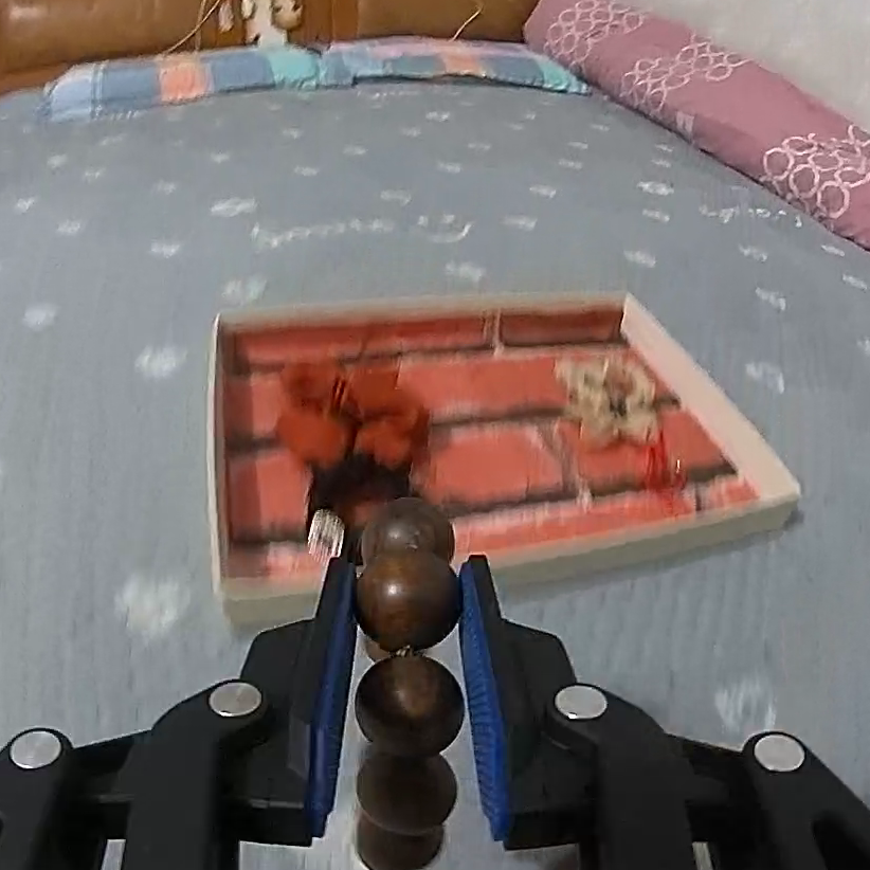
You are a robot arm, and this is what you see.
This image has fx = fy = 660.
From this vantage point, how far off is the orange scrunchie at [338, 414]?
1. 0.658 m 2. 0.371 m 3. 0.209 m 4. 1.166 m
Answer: 2.
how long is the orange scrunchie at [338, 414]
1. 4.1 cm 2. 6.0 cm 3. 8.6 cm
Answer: 3.
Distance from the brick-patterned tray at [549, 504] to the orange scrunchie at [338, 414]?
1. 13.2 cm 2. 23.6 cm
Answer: 1.
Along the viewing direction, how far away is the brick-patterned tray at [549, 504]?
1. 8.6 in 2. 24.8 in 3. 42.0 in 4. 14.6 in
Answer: 4.
